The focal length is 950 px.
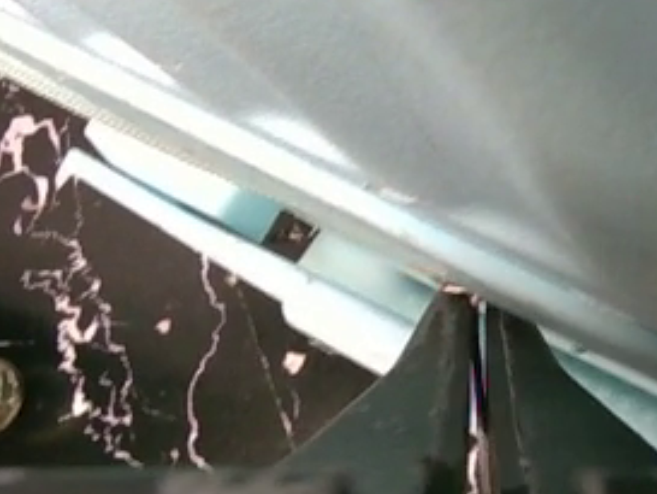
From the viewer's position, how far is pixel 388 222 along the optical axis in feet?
0.40

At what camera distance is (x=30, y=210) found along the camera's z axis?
35.3 centimetres

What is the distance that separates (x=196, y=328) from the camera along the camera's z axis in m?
0.31

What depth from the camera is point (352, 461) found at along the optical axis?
77 mm

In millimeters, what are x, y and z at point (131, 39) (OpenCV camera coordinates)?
(-25, -27, 126)

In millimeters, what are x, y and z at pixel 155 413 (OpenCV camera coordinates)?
(-52, 50, 308)

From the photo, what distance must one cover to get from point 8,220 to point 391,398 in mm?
289

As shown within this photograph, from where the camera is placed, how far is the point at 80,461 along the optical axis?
1.039 ft

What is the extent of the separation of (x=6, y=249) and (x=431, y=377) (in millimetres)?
283

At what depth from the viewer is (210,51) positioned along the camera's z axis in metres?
0.11

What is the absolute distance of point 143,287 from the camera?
0.32 metres

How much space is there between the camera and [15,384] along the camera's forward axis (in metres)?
0.33

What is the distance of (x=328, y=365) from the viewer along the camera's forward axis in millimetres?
284

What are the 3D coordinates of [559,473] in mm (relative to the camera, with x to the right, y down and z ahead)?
(18, 17, 72)
